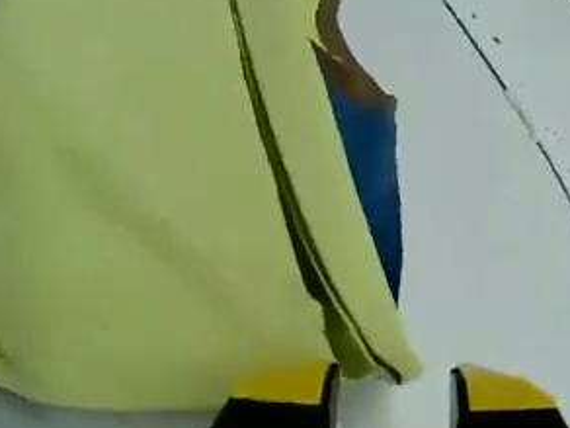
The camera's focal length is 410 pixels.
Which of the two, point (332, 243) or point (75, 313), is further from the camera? That would be point (332, 243).
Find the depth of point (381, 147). Roughly 186 mm from the viewpoint.
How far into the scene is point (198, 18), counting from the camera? The depth is 190 mm.
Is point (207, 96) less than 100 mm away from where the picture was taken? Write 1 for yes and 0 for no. 0
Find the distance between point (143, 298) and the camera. Depth: 120 mm.
